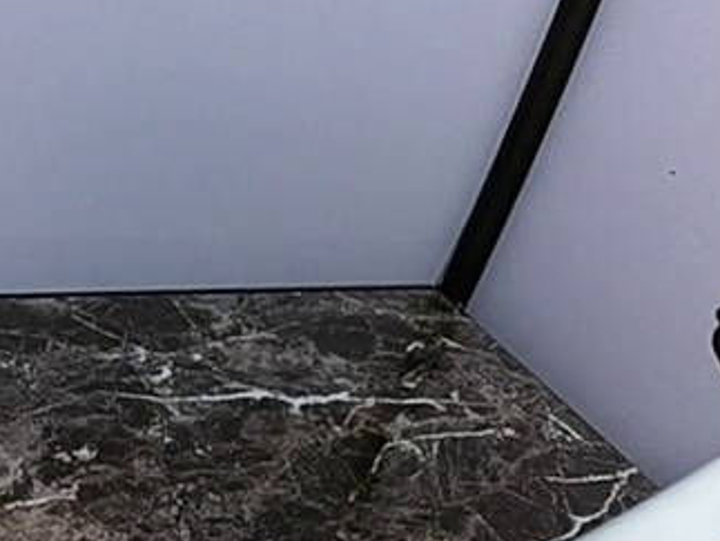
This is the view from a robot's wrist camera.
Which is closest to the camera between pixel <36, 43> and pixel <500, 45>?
pixel <36, 43>
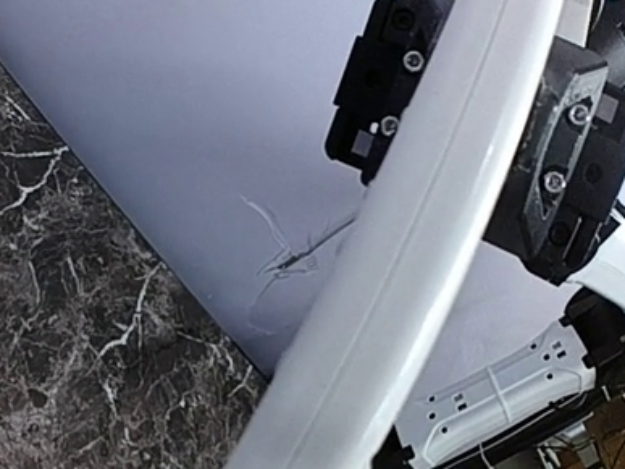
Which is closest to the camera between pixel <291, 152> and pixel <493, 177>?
pixel <493, 177>
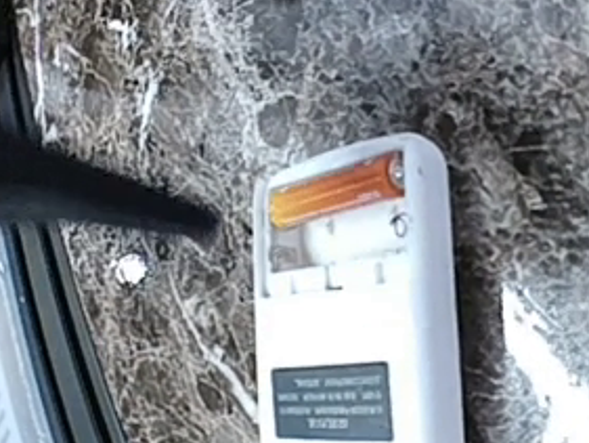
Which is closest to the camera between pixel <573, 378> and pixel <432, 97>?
pixel <573, 378>
